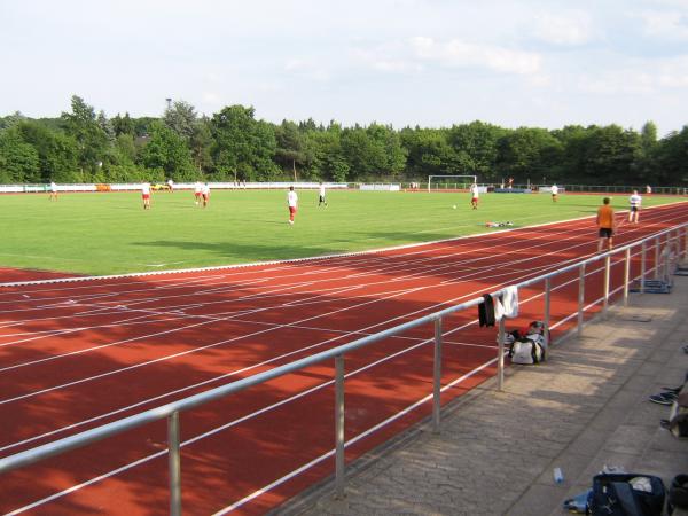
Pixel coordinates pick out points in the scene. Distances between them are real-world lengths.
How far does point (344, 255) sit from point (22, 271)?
8.80m

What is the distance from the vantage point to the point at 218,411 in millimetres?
6828

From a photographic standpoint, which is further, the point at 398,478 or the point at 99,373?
the point at 99,373

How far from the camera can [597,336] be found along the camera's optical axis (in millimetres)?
10062

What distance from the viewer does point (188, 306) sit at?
41.4ft

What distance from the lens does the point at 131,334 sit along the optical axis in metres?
10.5

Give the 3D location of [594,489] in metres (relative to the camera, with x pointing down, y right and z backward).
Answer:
(1.54, 1.67, -4.52)

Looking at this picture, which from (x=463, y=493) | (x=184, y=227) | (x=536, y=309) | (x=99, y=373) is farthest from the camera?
(x=184, y=227)

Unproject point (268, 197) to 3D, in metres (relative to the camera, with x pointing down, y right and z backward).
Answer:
(-5.94, -7.41, -66.94)

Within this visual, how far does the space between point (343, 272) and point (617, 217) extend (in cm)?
2795

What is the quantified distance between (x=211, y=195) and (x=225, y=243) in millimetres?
49509

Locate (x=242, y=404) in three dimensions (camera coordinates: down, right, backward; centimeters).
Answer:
(150, -104, -696)

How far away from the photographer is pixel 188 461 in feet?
18.6

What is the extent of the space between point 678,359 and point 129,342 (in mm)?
7540

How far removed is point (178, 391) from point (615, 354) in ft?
18.4

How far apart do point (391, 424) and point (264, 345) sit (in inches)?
140

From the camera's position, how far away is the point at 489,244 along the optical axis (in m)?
23.7

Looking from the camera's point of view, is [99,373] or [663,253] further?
[663,253]

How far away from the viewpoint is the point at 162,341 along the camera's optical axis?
10.1 metres

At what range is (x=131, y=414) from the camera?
22.7 feet

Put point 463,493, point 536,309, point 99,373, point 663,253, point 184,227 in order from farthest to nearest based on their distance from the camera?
point 184,227, point 663,253, point 536,309, point 99,373, point 463,493

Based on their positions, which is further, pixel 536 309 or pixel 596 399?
pixel 536 309

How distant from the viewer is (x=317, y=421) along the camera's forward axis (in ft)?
21.7
